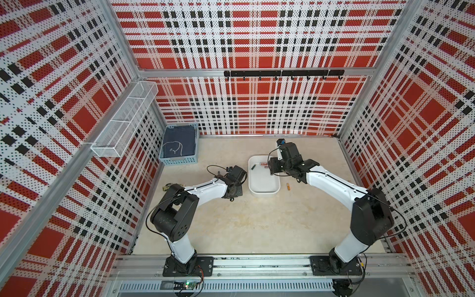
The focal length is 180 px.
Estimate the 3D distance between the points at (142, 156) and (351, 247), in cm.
102.1
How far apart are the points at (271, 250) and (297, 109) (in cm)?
80.9
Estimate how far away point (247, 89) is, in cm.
102.3
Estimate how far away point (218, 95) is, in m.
1.044
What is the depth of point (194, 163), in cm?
108.1
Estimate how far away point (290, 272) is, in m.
0.743
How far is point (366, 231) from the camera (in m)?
0.455
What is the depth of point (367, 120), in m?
1.015
